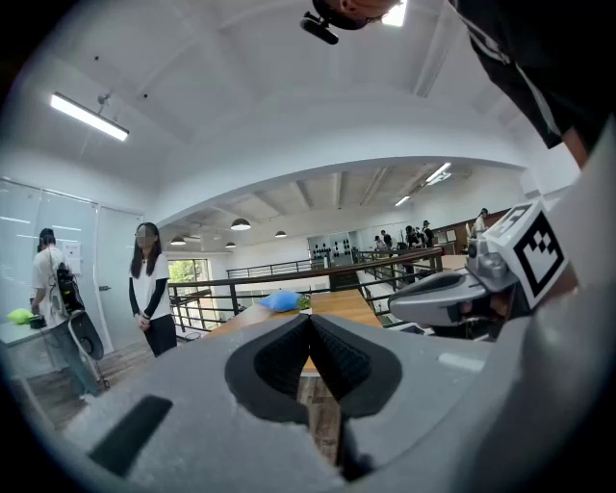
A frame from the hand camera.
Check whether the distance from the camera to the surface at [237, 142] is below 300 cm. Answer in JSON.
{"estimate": true}
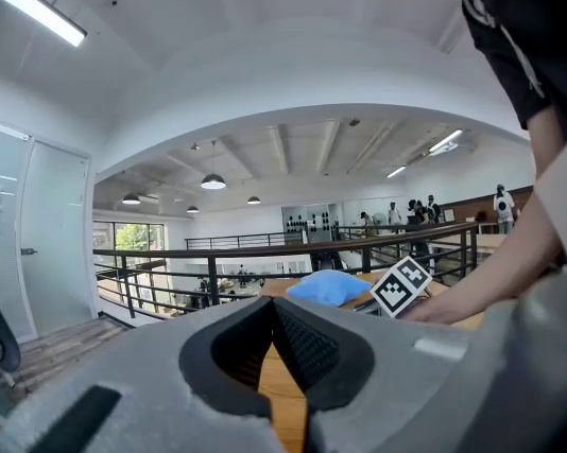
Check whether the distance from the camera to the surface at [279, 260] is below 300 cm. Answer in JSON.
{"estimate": false}
